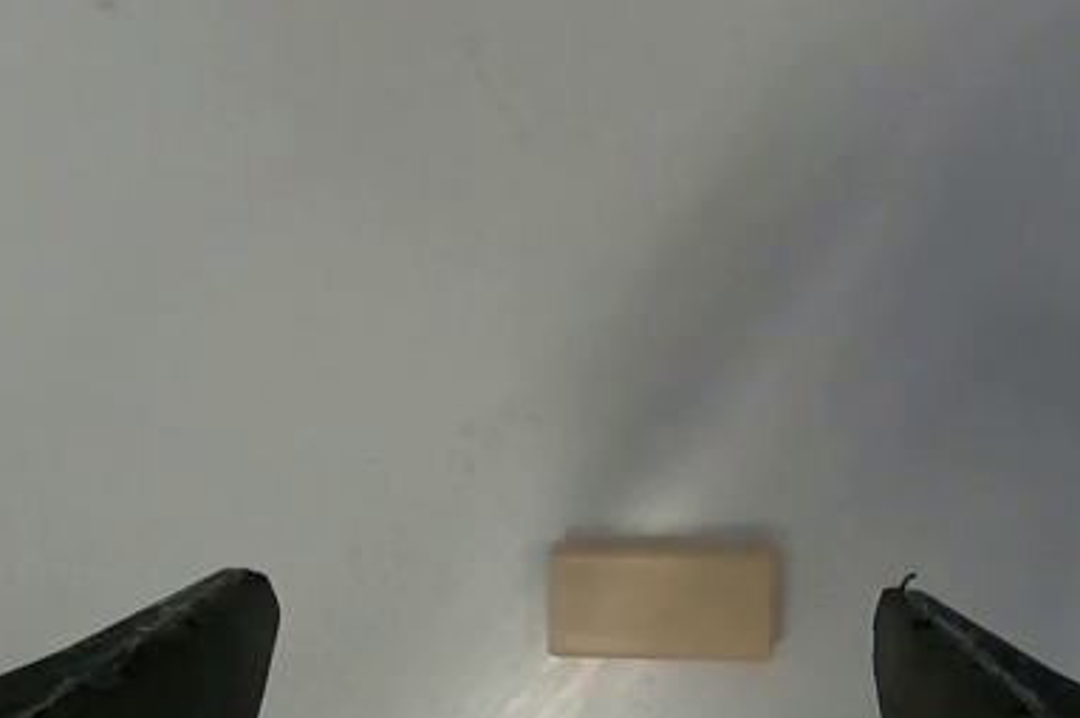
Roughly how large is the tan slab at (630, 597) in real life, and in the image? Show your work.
Actual size ≈ 5.8 cm
Edge pixels: (549, 596), (775, 601)
Size in pixels = √((775 - 549)² + (601 - 596)²) = 226 px
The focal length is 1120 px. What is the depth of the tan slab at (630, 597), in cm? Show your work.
Distance from the camera = focal length · actual size / size in pixels = 1120 · 5.8 / 226 = 28.7 cm
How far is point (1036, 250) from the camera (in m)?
0.281
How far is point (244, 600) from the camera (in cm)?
14.5
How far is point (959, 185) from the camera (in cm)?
28.2
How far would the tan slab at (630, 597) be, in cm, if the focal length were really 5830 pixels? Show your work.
Distance from the camera = focal length · actual size / size in pixels = 5830 · 5.8 / 226 = 149.6 cm
